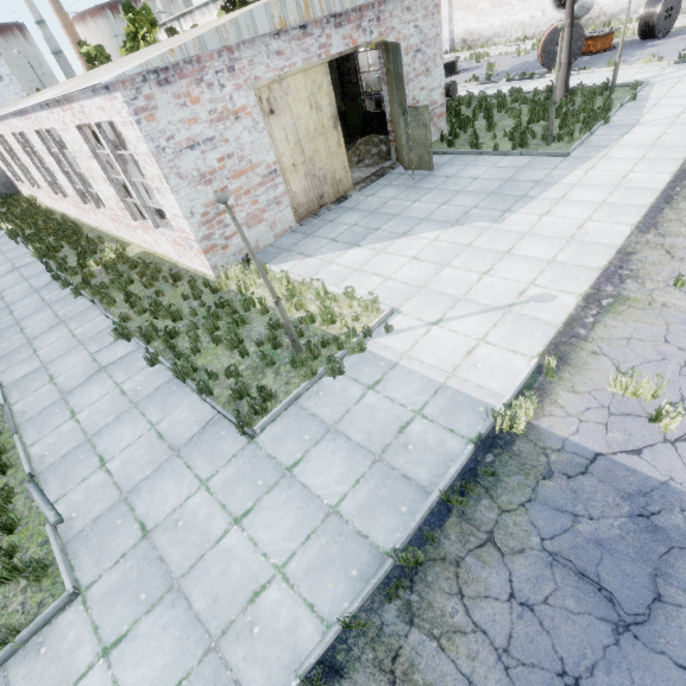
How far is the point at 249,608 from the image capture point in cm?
451

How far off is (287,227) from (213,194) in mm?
2734

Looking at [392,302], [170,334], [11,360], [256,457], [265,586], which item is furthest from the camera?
[11,360]

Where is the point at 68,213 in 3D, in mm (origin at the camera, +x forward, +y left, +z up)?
(22317, 15879, 7462)

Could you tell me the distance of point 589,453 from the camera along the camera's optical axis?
4.98m

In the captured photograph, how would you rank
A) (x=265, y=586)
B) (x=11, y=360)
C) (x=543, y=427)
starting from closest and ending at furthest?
1. (x=265, y=586)
2. (x=543, y=427)
3. (x=11, y=360)

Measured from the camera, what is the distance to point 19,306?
44.2 feet

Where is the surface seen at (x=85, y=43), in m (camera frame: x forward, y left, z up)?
(44.30, 29.22, 33.87)

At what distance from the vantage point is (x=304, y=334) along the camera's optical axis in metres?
8.40

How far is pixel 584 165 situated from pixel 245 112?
10.0 metres

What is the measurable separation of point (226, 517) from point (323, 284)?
18.4 ft

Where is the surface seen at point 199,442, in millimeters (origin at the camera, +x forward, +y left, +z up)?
(6703, 2549, -1777)

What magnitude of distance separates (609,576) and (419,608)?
6.57 ft

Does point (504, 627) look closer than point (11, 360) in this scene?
Yes

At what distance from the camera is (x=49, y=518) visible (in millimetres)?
6005

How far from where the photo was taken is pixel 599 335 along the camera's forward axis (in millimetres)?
6459

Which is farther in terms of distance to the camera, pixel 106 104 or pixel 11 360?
pixel 11 360

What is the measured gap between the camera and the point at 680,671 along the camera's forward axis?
10.9ft

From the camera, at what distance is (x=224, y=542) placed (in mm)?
5202

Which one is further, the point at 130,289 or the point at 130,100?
the point at 130,289

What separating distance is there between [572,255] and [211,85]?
31.6 feet

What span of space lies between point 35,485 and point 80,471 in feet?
2.50

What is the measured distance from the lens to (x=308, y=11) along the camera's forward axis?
10.8 m
